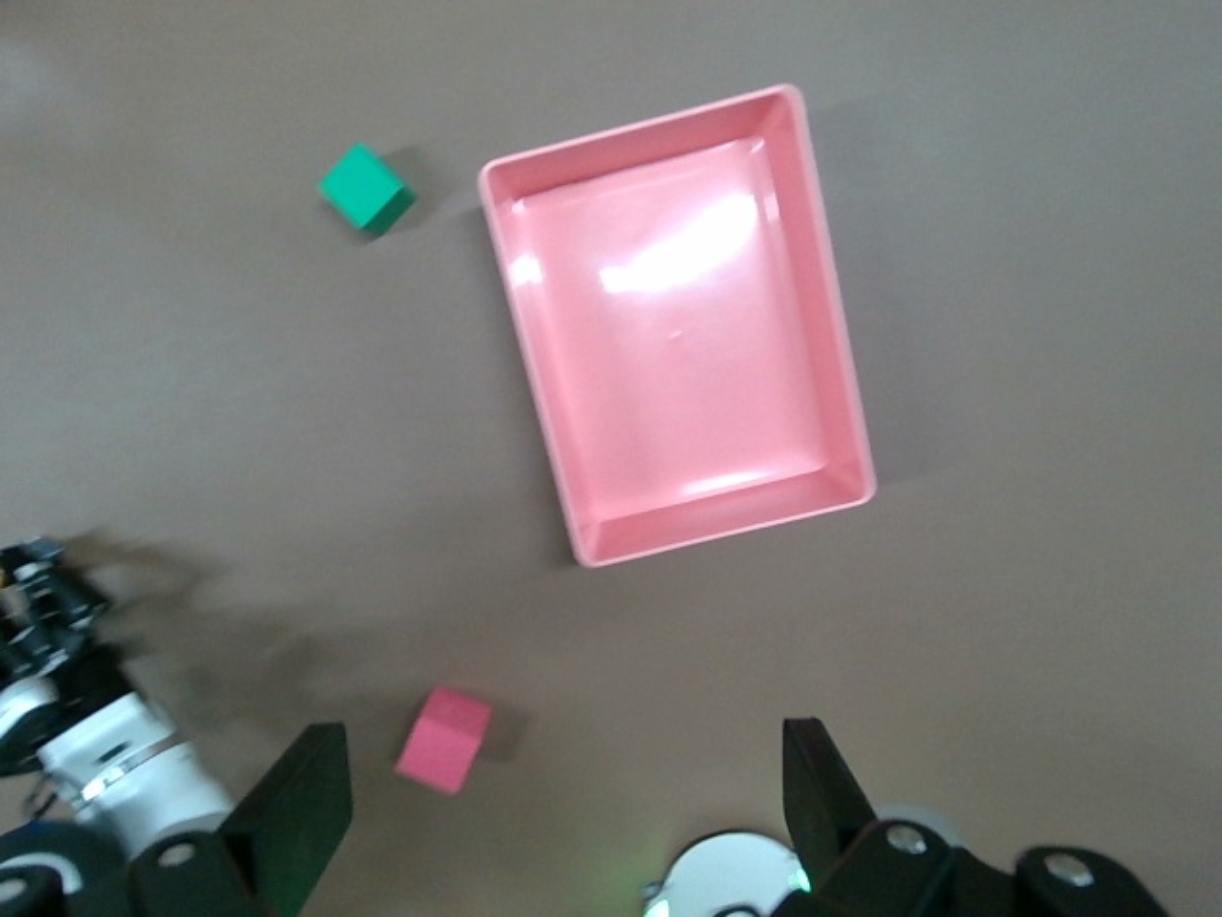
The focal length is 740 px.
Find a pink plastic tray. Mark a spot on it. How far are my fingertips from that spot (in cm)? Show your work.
Where the fingertips would meet: pixel (566, 730), depth ≈ 16.4 cm
Pink plastic tray: pixel (663, 247), depth ≈ 64.7 cm
Forward = object depth - fingertip depth = 64.7 - 16.4 = 48.3 cm
Right of the fingertips ≈ 5.3 cm
Down from the fingertips ≈ -24.7 cm
Straight-line distance = √(forward² + right² + down²) = √(48.3² + 5.3² + (-24.7)²) = 54.5 cm
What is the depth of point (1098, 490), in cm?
68.0
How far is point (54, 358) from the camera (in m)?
0.670
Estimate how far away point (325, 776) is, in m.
0.138
